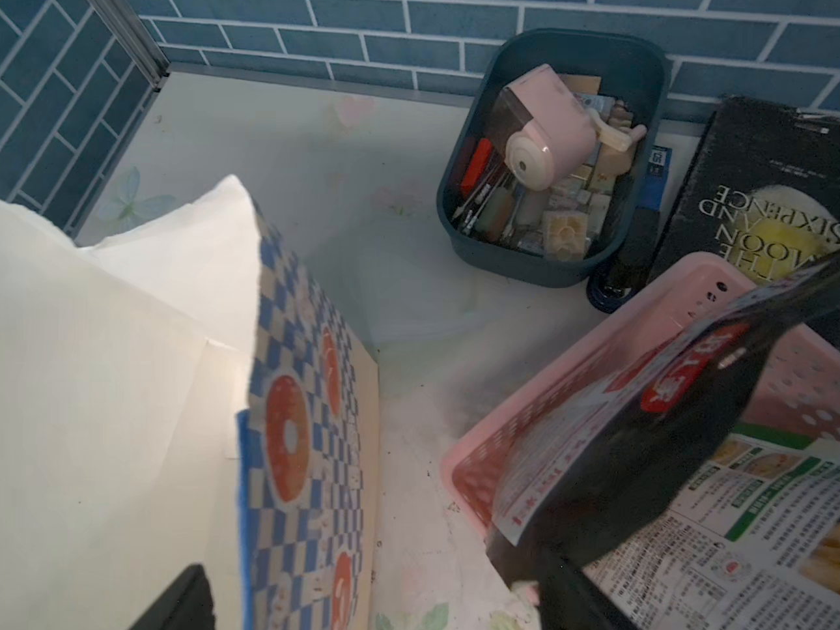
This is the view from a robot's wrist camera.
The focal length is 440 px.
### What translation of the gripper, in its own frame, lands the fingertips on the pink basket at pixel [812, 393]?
right: 31.4 centimeters, down: 8.8 centimeters and forward: 19.8 centimeters

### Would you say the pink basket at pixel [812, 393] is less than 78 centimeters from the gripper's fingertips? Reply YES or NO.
YES

